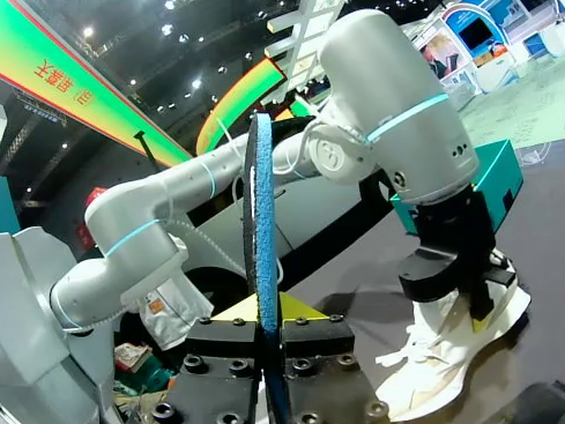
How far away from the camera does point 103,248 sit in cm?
33.2

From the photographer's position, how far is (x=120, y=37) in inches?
133.75

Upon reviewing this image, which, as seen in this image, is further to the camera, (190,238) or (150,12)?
(150,12)

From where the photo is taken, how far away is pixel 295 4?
4924 mm

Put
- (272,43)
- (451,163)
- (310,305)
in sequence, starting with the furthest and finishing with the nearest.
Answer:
(272,43)
(310,305)
(451,163)

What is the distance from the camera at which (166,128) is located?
6222 millimetres

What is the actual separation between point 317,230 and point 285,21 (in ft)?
19.484

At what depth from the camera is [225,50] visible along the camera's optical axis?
538.6 cm

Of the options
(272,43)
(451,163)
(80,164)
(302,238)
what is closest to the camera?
(451,163)

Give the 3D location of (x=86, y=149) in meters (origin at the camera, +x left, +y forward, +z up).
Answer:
(5.201, 4.821, 1.643)

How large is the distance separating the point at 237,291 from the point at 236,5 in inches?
240.05

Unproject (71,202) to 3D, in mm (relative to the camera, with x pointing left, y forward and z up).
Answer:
(5833, 4918, 218)

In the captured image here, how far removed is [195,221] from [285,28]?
237.83 inches

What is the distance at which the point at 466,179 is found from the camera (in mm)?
165

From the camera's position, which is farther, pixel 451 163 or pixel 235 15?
pixel 235 15

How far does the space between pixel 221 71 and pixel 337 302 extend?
6.989 m

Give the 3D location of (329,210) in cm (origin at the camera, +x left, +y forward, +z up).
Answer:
(-54.0, 276.7, 1.3)

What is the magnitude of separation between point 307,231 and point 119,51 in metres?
5.508

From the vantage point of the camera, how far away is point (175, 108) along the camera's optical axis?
6.033m

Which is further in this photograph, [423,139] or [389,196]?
[389,196]

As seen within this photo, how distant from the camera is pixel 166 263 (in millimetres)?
363

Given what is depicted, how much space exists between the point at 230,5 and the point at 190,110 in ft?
10.609

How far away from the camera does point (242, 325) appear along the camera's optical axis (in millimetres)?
84
